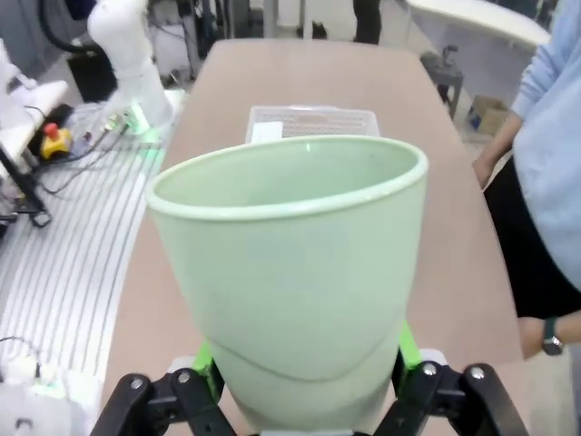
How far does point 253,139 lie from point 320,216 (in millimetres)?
458

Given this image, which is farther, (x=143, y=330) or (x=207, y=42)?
(x=207, y=42)

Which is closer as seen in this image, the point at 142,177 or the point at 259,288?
the point at 259,288

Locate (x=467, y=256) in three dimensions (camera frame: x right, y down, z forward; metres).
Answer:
(0.279, 0.049, 0.468)

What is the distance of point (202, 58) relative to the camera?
2348mm

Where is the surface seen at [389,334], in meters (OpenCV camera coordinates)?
(0.028, 0.032, 0.088)

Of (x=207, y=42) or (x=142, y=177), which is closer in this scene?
(x=142, y=177)

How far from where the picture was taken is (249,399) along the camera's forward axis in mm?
99

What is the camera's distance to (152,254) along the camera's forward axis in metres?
0.46

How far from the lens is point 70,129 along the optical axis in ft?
2.67

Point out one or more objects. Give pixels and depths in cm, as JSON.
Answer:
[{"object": "cup", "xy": [296, 263], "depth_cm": 6.5}]

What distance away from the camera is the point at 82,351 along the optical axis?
0.50m

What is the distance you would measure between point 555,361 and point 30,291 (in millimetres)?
2031

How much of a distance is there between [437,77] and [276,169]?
80.48 inches

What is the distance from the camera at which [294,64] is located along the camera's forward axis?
76.4 cm

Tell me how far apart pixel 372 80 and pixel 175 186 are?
0.75 m

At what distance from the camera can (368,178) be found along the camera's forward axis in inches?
4.57

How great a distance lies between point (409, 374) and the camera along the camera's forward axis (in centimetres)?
10.1
